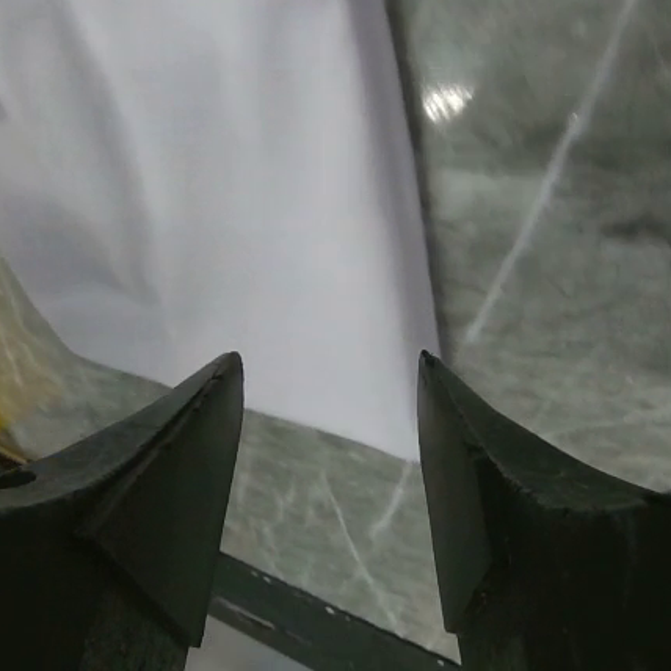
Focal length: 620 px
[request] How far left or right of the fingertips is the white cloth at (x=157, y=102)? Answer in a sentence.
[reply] Laterally, the white cloth lies away from the gripper tips by 2 inches to the left.
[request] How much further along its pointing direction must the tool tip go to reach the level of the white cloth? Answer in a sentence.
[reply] In the gripper's forward direction, the gap from the tips to the white cloth measures 3 inches.
